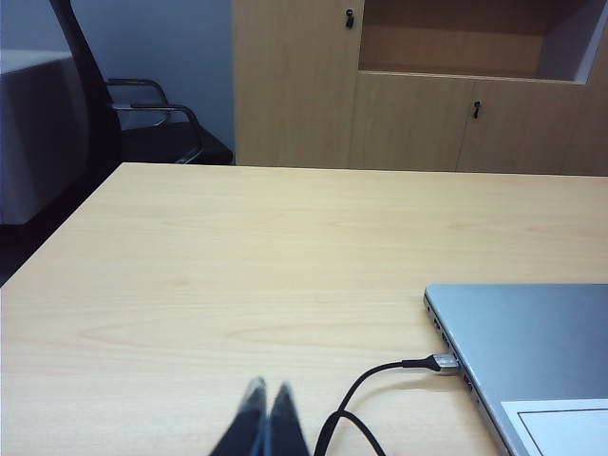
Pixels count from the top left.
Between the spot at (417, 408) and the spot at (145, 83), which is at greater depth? the spot at (145, 83)
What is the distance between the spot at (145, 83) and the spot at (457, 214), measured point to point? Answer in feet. approximately 6.4ft
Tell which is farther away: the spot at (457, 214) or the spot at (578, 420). the spot at (457, 214)
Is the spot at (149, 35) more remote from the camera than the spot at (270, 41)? yes
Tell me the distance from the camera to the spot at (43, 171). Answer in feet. approximately 5.9ft
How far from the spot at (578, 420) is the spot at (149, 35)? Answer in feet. approximately 7.7ft
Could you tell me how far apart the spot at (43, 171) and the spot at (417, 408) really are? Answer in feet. approximately 6.4ft
